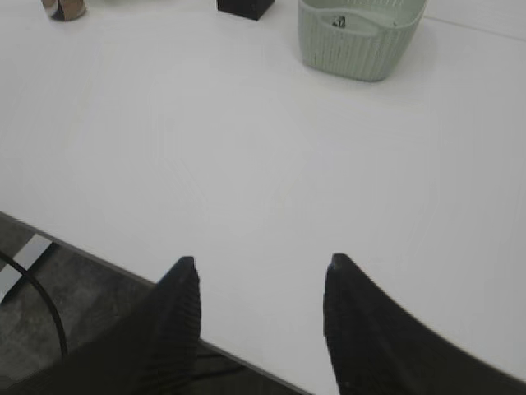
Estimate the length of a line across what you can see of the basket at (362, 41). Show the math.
True span ≈ 13.6 cm
Edge pixels: (299, 41), (409, 41)
Apparent span = 409 - 299 = 110 px
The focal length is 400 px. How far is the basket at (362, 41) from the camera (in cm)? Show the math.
Distance = focal length · true span / apparent span = 400 · 13.6 / 110 = 49.5 cm
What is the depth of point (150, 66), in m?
0.551
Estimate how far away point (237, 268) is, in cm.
37.1
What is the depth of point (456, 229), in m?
0.402
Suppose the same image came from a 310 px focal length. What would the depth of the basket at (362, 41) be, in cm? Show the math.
Distance = focal length · true span / apparent span = 310 · 13.6 / 110 = 38.3 cm
